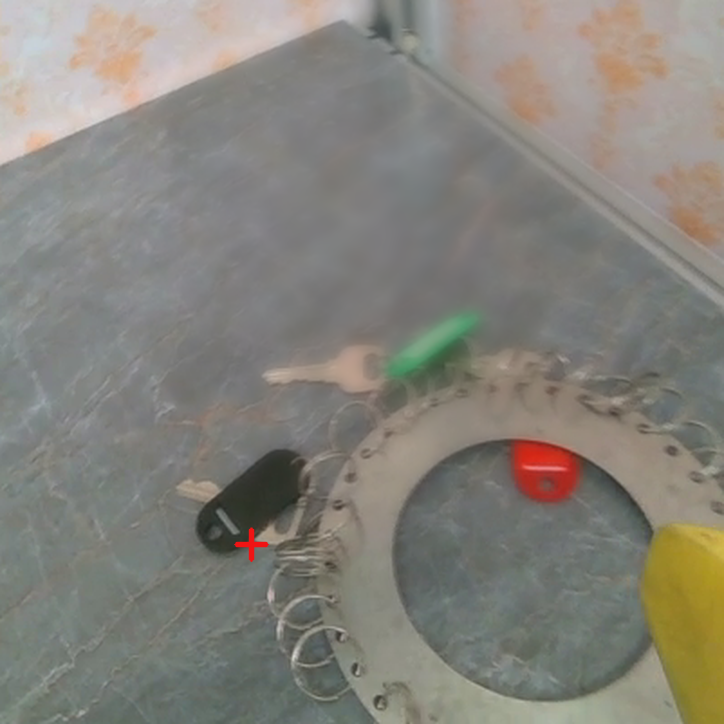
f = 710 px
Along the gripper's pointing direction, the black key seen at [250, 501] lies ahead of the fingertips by 14 cm.
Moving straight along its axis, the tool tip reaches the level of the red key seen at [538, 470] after 13 cm.
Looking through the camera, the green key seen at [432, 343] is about 29 cm away.
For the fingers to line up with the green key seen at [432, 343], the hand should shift 6 cm to the right.
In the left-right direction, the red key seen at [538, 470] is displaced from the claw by 9 cm to the right.
